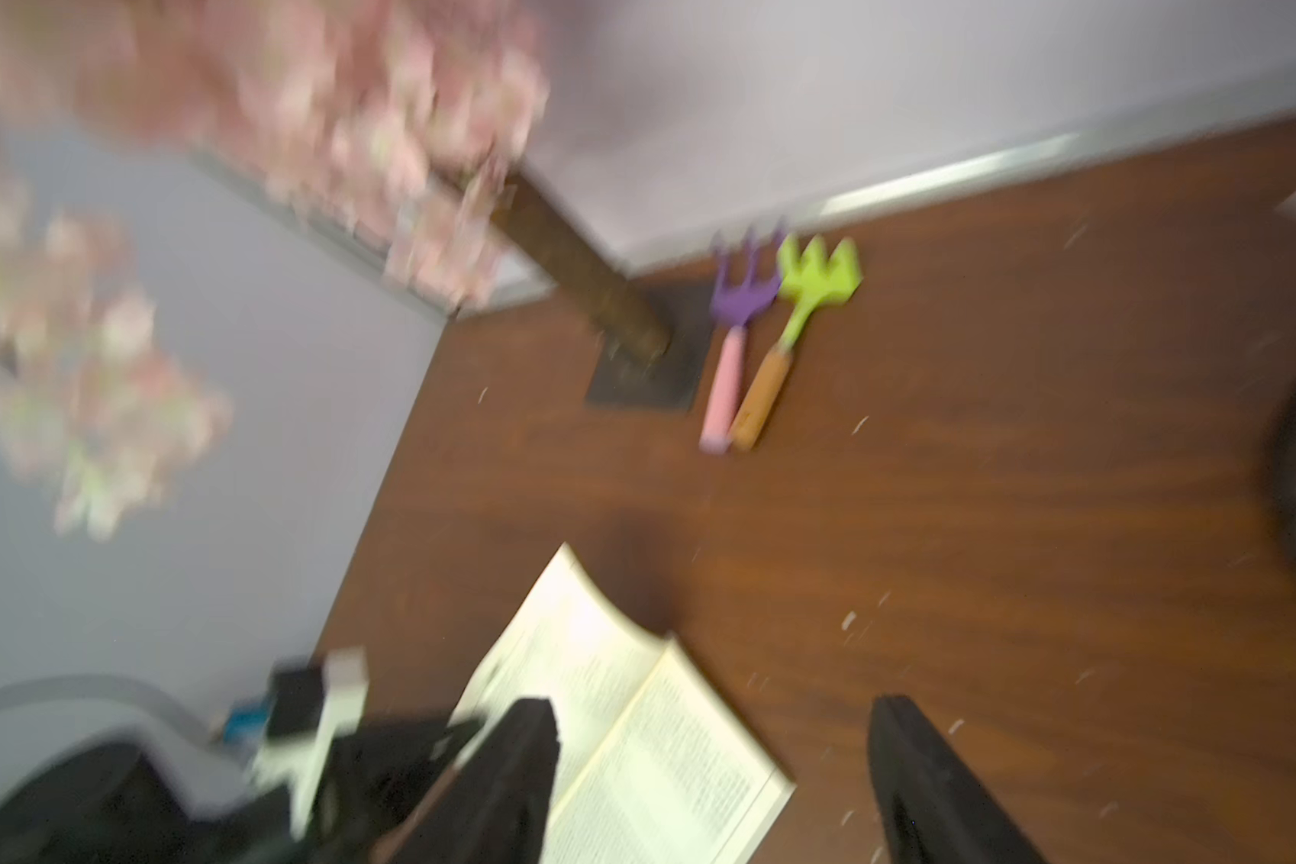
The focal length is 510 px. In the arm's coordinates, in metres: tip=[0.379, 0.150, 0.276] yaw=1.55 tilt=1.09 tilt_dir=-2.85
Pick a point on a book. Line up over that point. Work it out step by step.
Book: at (670, 792)
Where the gripper would land: (931, 742)
Error right in the picture ≈ -0.172 m
Error up in the picture ≈ -0.029 m
Picture right, in the arm's axes = (cos(yaw), sin(yaw)) = (cos(1.55), sin(1.55)) = (0.021, 1.000)
Picture up, in the arm's axes = (-sin(yaw), cos(yaw)) = (-1.000, 0.021)
Move = error right × picture right + error up × picture up = -0.172 × (0.021, 1.000) + (-0.029) × (-1.000, 0.021) = (0.025, -0.173) m
Goal = tip + move = (0.379, 0.150) + (0.025, -0.173) = (0.404, -0.023) m
Length of the move = √(0.025² + (-0.173)²) = 0.175 m
Lined up before moving (within 0.02 m)? 0.175 ≥ 0.02, so no
